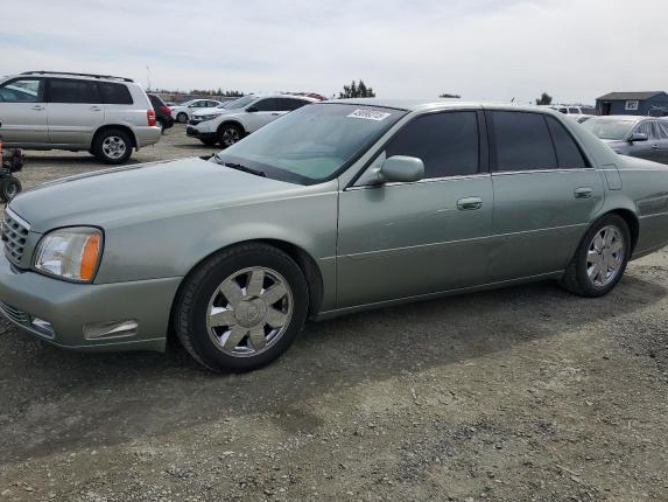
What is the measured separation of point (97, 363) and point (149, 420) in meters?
0.72

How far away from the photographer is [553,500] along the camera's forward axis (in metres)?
2.56

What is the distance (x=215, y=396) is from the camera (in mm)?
3253

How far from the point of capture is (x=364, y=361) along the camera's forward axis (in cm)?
376

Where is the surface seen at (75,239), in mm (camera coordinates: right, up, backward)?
(-1271, 54, -3097)

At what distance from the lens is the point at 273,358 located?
3583mm

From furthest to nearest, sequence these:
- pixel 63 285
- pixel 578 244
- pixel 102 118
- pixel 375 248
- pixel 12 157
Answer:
pixel 102 118, pixel 12 157, pixel 578 244, pixel 375 248, pixel 63 285

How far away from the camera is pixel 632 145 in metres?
11.4

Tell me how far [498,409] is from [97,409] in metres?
2.03

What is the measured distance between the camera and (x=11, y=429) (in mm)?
2872

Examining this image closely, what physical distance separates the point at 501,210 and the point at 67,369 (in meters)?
2.90

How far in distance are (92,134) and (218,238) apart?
10.7 metres

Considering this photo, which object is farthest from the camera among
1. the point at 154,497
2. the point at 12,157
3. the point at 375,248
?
the point at 12,157

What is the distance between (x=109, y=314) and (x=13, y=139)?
35.8 feet

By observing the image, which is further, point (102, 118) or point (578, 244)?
point (102, 118)

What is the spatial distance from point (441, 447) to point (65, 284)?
1.96m

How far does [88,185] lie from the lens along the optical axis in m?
3.73

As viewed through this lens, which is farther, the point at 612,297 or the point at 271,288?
the point at 612,297

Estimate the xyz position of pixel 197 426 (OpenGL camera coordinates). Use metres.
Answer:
(-0.65, -0.83, -2.97)

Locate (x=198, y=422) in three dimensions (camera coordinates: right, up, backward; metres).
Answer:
(-0.65, -0.82, -3.01)

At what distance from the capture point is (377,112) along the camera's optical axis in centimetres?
424

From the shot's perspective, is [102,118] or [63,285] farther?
[102,118]

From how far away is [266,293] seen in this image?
3471mm
